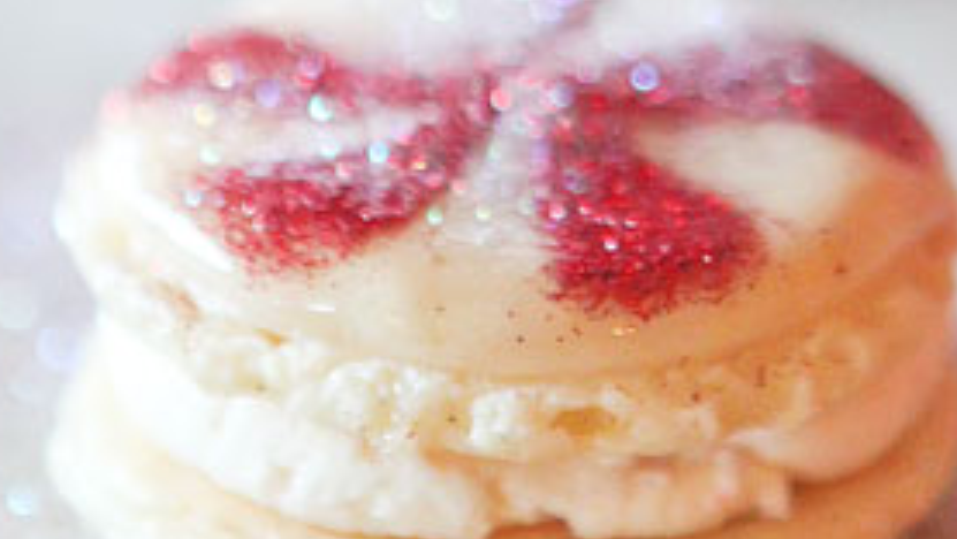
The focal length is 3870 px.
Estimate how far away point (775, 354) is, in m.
0.19
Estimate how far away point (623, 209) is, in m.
0.19
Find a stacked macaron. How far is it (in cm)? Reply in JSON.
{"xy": [509, 326], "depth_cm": 18.4}
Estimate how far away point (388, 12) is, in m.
0.21
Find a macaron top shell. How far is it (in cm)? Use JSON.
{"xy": [509, 167], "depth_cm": 19.3}
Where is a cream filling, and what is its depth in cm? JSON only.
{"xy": [506, 485], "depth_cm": 18.7}
